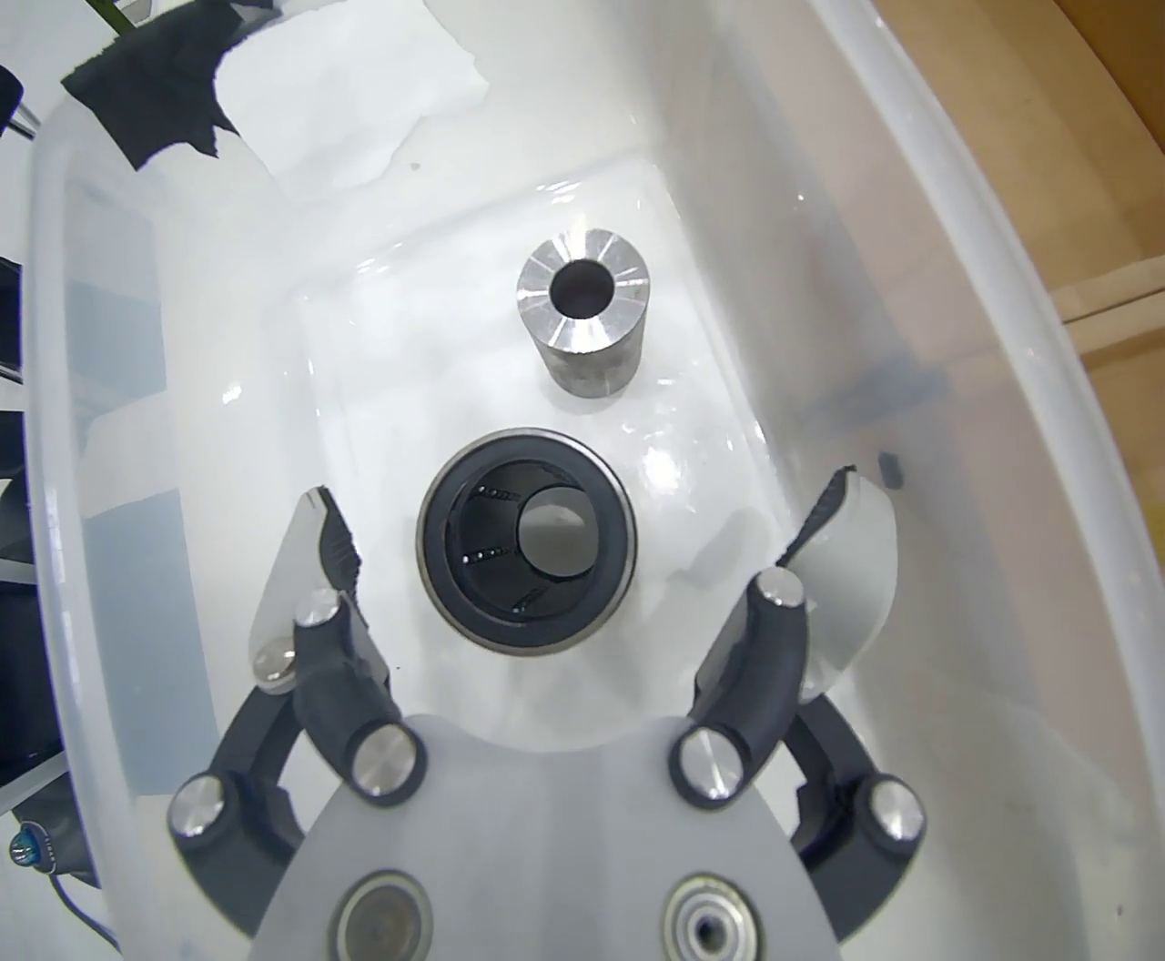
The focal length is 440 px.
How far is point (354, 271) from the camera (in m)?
0.189
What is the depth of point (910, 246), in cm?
7.6
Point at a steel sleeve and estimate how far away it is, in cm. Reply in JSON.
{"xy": [586, 314], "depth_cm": 13.1}
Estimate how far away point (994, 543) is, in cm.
7.8
